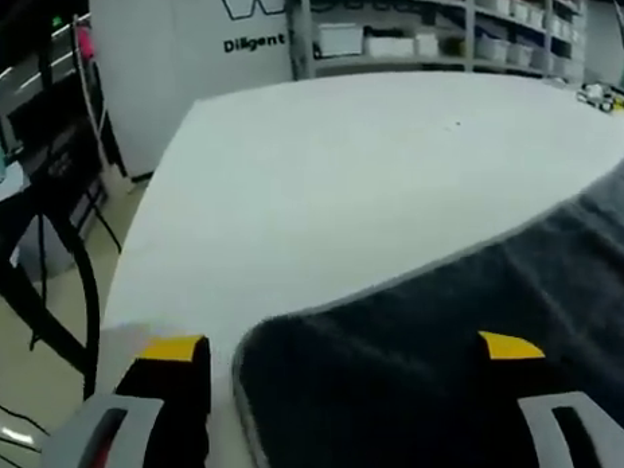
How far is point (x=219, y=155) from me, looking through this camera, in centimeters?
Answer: ~39.7 centimeters
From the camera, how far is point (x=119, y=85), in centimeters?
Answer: ~182.6 centimeters
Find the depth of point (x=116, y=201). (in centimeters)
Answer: ~210.1 centimeters
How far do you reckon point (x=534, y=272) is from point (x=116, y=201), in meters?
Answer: ~2.745 meters
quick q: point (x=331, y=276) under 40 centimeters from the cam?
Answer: Yes
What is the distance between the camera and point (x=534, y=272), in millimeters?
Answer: ~165 millimeters
